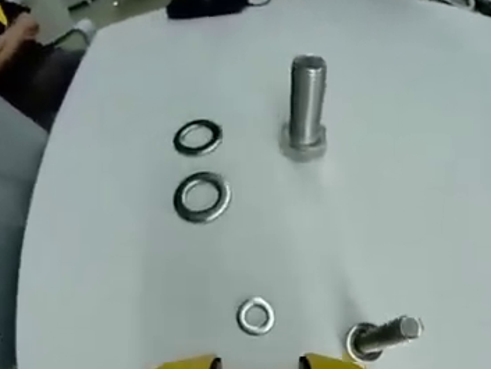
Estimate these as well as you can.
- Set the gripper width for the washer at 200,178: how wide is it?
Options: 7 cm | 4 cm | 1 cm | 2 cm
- 4 cm
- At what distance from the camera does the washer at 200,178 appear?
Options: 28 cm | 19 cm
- 19 cm
